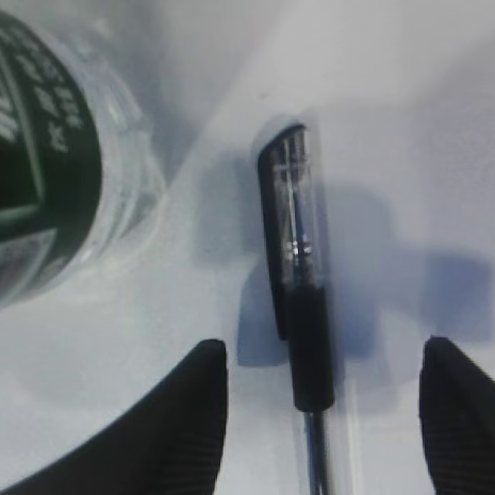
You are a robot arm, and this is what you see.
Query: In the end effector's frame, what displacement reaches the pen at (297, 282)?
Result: You'd move 6 mm to the left, 19 mm up and 9 mm forward.
